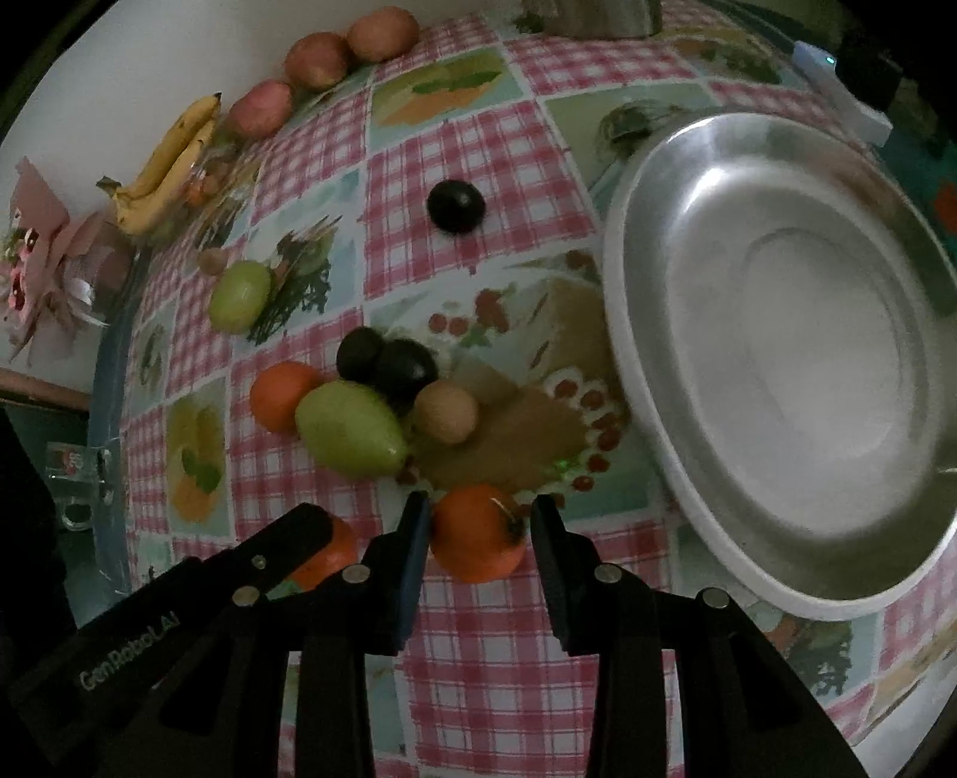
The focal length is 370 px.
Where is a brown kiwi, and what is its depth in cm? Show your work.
Position in the image: (446, 413)
Edge pixels: (416, 398), (476, 427)
Apparent size = sqrt((476 - 416)**2 + (427 - 398)**2) = 67 px
Real size ~ 2.6 cm
Depth = focal length * real size / apparent size = 370 * 2.6 / 67 = 14.4 cm
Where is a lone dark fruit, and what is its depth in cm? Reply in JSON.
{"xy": [456, 205], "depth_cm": 15.1}
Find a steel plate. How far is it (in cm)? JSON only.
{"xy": [634, 336], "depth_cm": 10.9}
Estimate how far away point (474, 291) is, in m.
0.163
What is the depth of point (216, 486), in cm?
20.8
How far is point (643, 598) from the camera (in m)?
0.067
